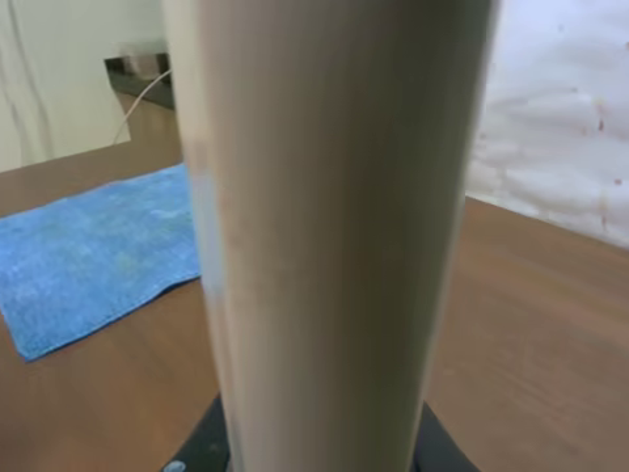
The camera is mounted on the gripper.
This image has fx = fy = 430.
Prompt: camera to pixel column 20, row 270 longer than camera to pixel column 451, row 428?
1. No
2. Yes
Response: 2. Yes

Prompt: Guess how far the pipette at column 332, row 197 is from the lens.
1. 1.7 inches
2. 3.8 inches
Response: 1. 1.7 inches

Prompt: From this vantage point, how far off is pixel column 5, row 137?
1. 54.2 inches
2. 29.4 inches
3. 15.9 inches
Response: 1. 54.2 inches

